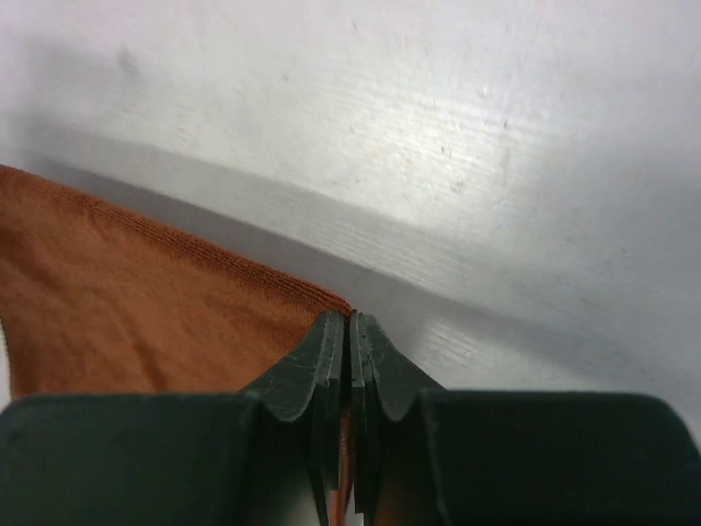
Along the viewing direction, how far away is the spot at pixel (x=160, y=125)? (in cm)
23.8
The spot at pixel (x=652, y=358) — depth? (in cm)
16.5
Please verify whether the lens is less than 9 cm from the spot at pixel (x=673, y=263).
No.
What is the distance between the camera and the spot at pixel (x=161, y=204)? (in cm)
24.8
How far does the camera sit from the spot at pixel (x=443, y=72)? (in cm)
17.7
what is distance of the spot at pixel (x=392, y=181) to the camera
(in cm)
19.3
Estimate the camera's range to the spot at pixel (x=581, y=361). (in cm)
17.5
